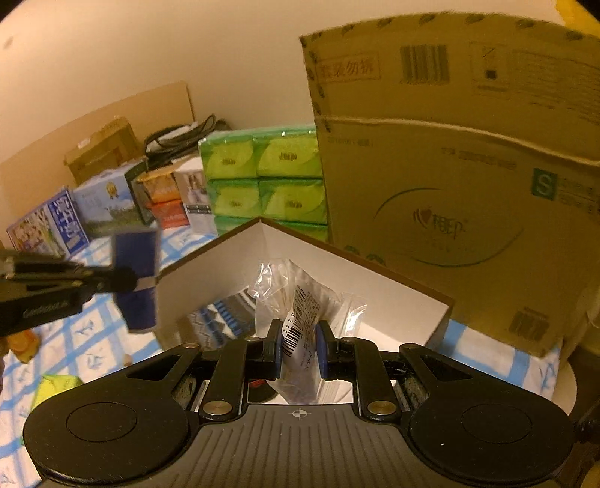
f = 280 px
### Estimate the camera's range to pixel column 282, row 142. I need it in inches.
Maybe 17.8 inches.

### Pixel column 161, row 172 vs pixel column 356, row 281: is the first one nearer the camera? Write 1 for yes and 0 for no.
0

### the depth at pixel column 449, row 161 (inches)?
About 10.3 inches.

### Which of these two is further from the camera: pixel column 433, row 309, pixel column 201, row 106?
It would be pixel column 201, row 106.

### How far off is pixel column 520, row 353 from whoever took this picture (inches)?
Estimated at 11.4 inches.

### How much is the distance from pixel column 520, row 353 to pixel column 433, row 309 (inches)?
It comes to 7.2 inches.

